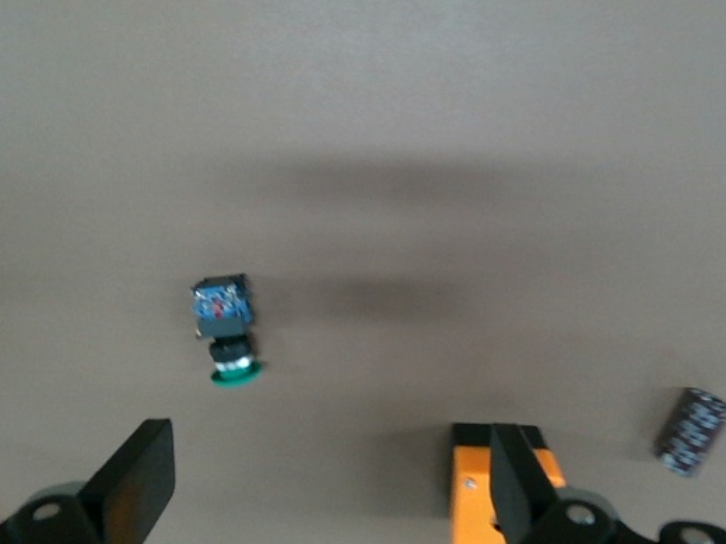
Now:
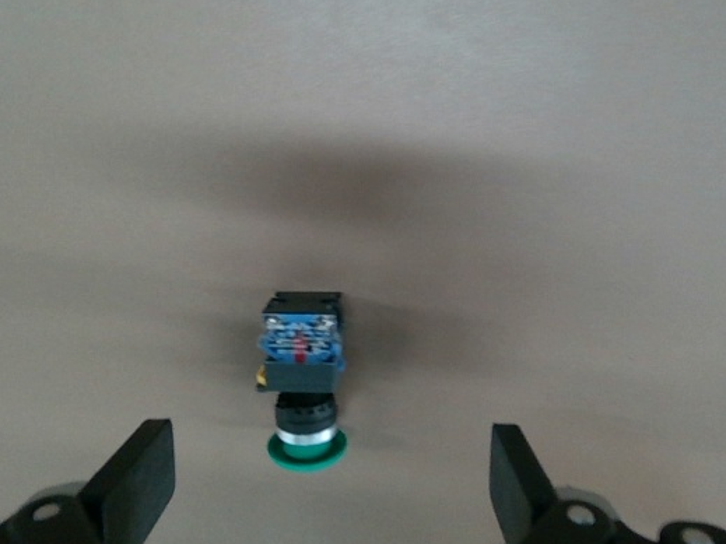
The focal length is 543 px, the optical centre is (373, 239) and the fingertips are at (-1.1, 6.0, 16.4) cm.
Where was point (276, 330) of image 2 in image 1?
[201, 299]
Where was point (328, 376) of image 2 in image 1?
[236, 325]
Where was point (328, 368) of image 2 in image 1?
[235, 319]
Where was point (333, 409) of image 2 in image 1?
[247, 345]
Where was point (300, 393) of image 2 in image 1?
[223, 337]
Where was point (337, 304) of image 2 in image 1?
[244, 280]
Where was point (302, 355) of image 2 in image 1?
[219, 313]
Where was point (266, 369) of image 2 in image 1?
[198, 325]
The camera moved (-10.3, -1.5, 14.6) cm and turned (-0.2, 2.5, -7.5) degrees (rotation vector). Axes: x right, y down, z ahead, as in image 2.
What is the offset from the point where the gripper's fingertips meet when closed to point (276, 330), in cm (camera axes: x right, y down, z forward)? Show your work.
In image 1: (201, 299)
Lens distortion: small
Without the rotation = (201, 299) rotated by (0.2, -2.5, 7.5) degrees = (168, 273)
Shift in x = 168 − 276 = -108 px
Pixels from centre = 168 − 373 = -205 px
Depth = (focal length × move right − pixels from centre × move ahead) / shift = (543 × (-10.3) − (-205) × 14.6) / (-108) = (-5592.9 − (-2993)) / (-108) = -2599.9 / (-108) = 24.1 cm
Right of the camera = (x − centre x) × depth / focal length = (276 − 373) × 24.1 / 543 = -4.3 cm
Down from the camera = (y − centre y) × depth / focal length = (330 − 239) × 24.1 / 543 = 4.0 cm
From the fingertips = (right, down, depth) − fingertips = (-4.3, 4.0, 24.1) − (-1.1, 6.0, 16.4) = (-3.2, -2.0, 7.7) cm
Is that point where the fingertips would close? no
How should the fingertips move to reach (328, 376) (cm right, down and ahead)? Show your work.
In image 1: (236, 325)
Lens distortion: small
Without the rotation = (236, 325) rotated by (0.2, -2.5, 7.5) degrees = (201, 304)
Shift in x = 201 − 328 = -127 px
Pixels from centre = 201 − 373 = -172 px
Depth = (focal length × move right − pixels from centre × move ahead) / shift = (543 × (-10.3) − (-172) × 14.6) / (-127) = (-5592.9 − (-2511.2)) / (-127) = -3081.7 / (-127) = 24.3 cm
Right of the camera = (x − centre x) × depth / focal length = (328 − 373) × 24.3 / 543 = -2.0 cm
Down from the camera = (y − centre y) × depth / focal length = (376 − 239) × 24.3 / 543 = 6.1 cm
From the fingertips = (right, down, depth) − fingertips = (-2.0, 6.1, 24.3) − (-1.1, 6.0, 16.4) = (-0.9, 0.1, 7.9) cm
Is that point where the fingertips would close? no
